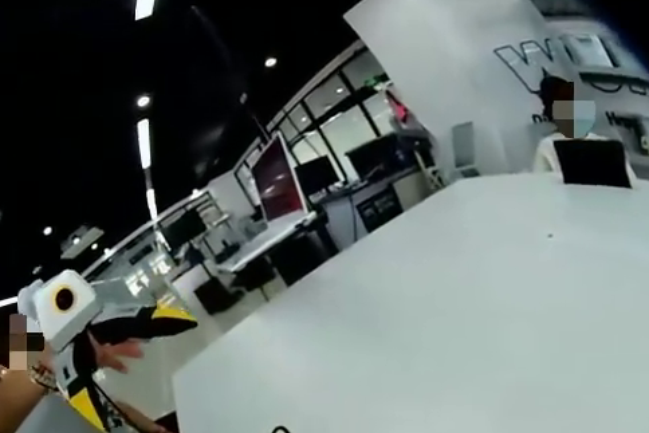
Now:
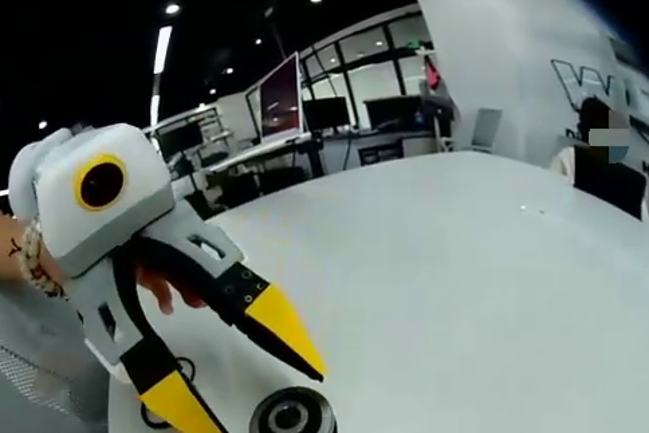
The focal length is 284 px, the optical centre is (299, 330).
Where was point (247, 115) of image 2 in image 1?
[241, 194]
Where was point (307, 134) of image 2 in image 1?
[313, 214]
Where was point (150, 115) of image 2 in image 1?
[149, 209]
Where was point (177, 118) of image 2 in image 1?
[175, 208]
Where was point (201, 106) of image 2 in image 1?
[195, 192]
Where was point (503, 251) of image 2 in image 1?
[525, 301]
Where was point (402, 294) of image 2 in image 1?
[449, 381]
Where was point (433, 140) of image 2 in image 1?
[421, 173]
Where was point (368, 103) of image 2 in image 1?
[349, 155]
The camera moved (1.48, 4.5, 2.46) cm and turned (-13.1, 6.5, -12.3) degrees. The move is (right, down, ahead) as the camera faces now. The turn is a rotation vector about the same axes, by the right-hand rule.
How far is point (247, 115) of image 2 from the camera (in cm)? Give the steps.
Same point in image 1: (241, 194)
Lens distortion: too large to triangulate
Depth ≈ 409.4 cm
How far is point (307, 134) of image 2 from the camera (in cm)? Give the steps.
Same point in image 1: (313, 214)
Lens distortion: too large to triangulate
Depth ≈ 56.7 cm
